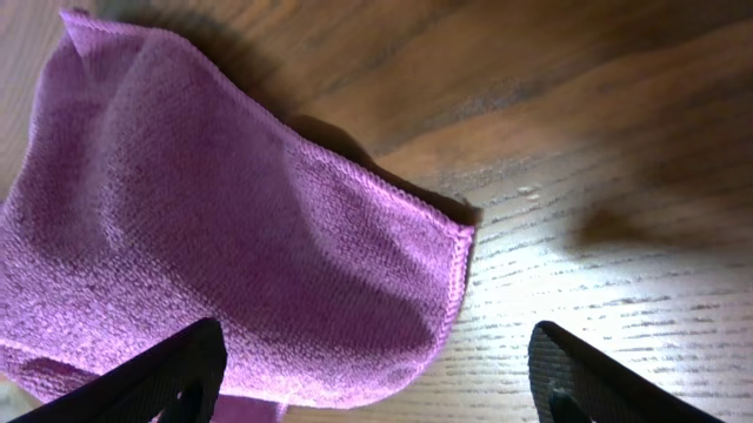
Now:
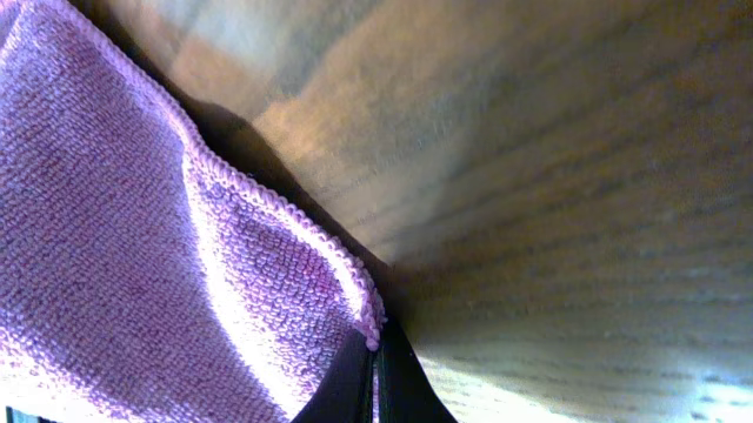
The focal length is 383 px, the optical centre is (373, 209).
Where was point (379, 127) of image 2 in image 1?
[448, 171]
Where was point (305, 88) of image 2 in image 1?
[401, 144]
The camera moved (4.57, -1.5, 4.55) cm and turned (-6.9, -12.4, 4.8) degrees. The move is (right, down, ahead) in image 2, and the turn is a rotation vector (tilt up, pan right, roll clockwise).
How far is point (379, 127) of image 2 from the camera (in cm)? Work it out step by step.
In image 1: (448, 171)
Lens distortion: small
Without the rotation = (448, 171) rotated by (6.9, 12.4, -4.8) degrees = (536, 109)
Shift in x = 536 - 379 = 157 px
Pixels from centre = 536 - 373 = 163 px
Depth = (focal length × move right - pixels from centre × move ahead) / shift = (383 × 4.57 - 163 × 4.55) / 157 = (1750.31 - 741.65) / 157 = 1008.66 / 157 = 6.4 cm
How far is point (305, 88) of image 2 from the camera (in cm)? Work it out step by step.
In image 1: (401, 144)
Lens distortion: small
Without the rotation = (401, 144) rotated by (6.9, 12.4, -4.8) degrees = (481, 86)
Shift in x = 481 - 305 = 176 px
Pixels from centre = 481 - 373 = 108 px
Depth = (focal length × move right - pixels from centre × move ahead) / shift = (383 × 4.57 - 108 × 4.55) / 176 = (1750.31 - 491.4) / 176 = 1258.91 / 176 = 7.2 cm
